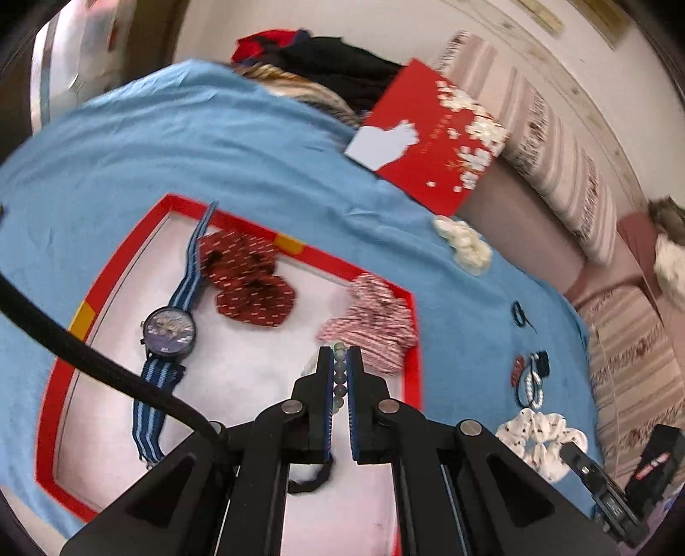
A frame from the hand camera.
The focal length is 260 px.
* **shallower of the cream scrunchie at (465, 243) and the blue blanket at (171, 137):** blue blanket
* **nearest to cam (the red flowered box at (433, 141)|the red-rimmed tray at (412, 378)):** red-rimmed tray
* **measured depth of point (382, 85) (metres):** 0.518
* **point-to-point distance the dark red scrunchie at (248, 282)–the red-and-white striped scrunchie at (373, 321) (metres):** 0.109
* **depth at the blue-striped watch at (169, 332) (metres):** 0.147
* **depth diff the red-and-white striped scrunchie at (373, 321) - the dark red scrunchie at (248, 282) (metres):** 0.049
